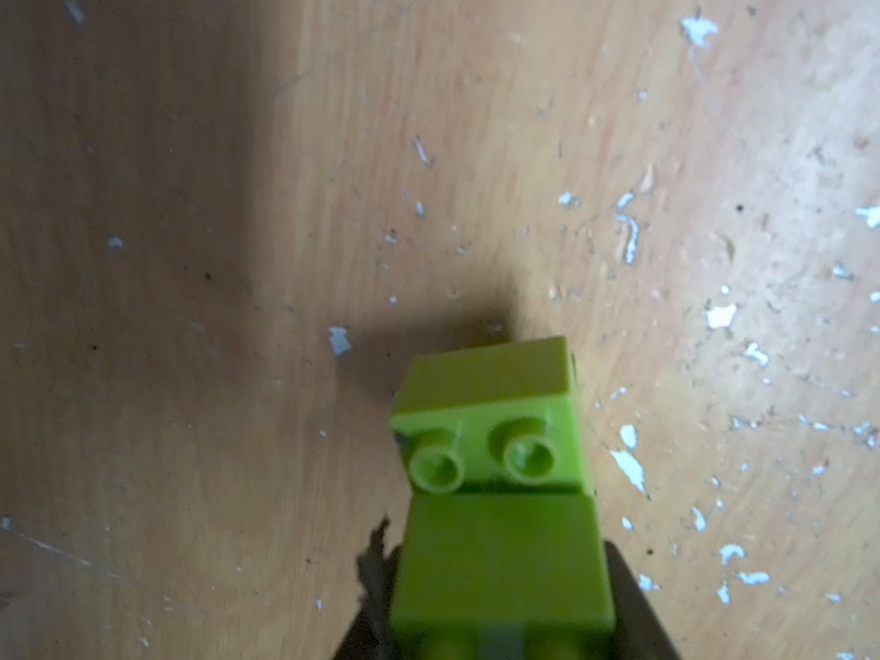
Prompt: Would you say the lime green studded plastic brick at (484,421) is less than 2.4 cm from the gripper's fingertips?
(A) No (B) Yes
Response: A

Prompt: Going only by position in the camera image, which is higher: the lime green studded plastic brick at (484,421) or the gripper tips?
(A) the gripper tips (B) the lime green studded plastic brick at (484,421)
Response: B

